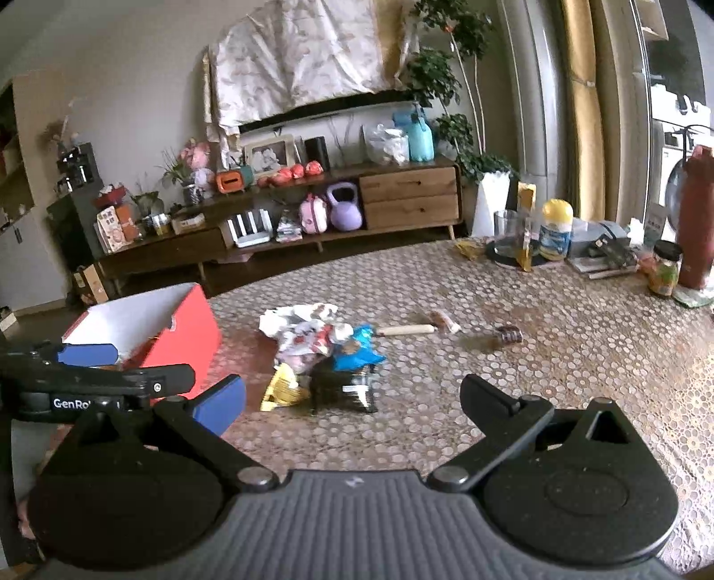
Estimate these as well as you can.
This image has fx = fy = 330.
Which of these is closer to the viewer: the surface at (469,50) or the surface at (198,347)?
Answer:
The surface at (198,347).
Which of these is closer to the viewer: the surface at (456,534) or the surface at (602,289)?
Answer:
The surface at (456,534).
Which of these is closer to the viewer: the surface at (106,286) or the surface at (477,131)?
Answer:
The surface at (477,131).
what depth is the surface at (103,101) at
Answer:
1.67 metres.
